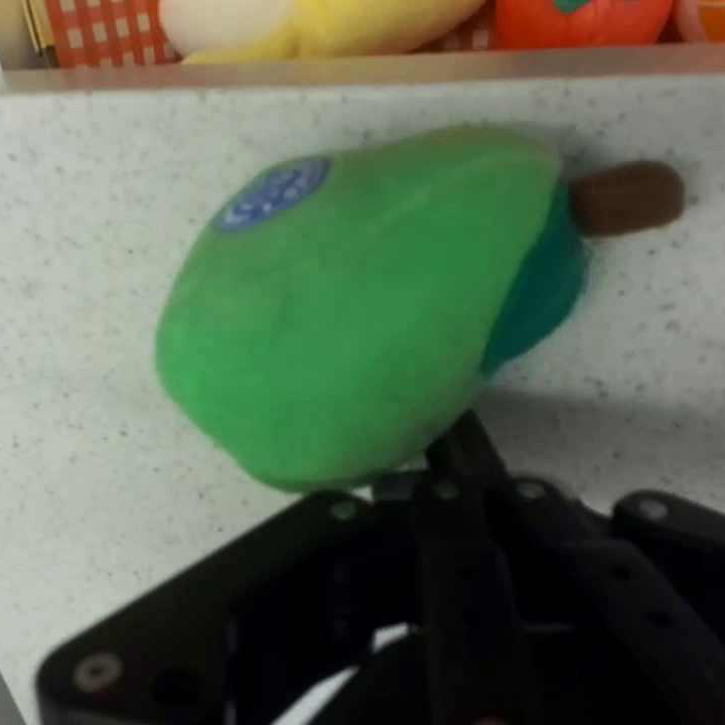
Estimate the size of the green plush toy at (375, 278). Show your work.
True span ≈ 8.1 cm
Opposite edges: (207, 433), (529, 138)
Span in the image = √((529 − 207)² + (433 − 138)²) = 437 px
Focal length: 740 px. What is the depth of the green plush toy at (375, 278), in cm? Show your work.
Depth = focal length × true span ÷ span in the image = 740 × 8.1 ÷ 437 = 13.7 cm
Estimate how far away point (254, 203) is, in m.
0.143
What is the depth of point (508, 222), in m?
0.128
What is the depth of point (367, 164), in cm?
13.8
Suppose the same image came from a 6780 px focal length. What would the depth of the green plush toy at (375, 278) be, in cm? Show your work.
Depth = focal length × true span ÷ span in the image = 6780 × 8.1 ÷ 437 = 125.7 cm
